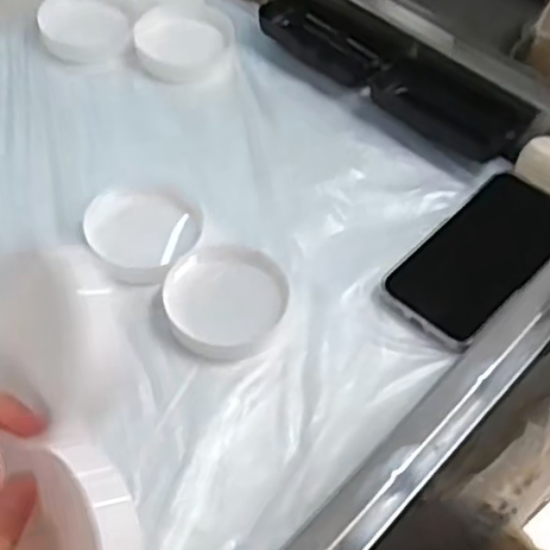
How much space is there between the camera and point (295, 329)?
0.488 m

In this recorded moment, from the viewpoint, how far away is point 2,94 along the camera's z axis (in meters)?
0.607

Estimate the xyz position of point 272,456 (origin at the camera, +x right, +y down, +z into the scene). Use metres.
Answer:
(-0.001, 0.102, 0.433)

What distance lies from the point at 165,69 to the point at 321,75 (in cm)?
12.2

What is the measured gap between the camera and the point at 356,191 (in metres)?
0.560

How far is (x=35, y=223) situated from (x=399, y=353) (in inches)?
10.26

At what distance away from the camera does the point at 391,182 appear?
56.9cm

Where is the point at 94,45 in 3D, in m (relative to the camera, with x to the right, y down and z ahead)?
(-0.143, -0.180, 0.641)

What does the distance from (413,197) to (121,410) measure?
0.839 feet

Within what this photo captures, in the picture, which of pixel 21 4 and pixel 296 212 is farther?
pixel 21 4

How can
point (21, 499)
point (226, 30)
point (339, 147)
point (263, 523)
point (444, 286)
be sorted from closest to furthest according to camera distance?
point (21, 499), point (263, 523), point (444, 286), point (339, 147), point (226, 30)

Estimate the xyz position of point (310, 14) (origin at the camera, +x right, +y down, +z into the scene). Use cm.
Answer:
(3.0, -21.4, 67.1)

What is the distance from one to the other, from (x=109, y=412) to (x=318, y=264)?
0.169 m

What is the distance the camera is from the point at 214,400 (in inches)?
17.97

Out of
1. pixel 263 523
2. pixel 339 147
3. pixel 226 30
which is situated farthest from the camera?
pixel 226 30

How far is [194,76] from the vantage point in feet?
2.068

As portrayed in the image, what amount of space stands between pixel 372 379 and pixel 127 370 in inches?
5.72

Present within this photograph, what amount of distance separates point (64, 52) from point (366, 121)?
243 millimetres

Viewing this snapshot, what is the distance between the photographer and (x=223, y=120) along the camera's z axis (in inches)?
23.71

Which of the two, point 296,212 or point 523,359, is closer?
point 523,359

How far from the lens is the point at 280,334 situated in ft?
1.592

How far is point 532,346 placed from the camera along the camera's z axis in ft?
1.455

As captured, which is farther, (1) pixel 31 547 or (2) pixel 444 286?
(2) pixel 444 286
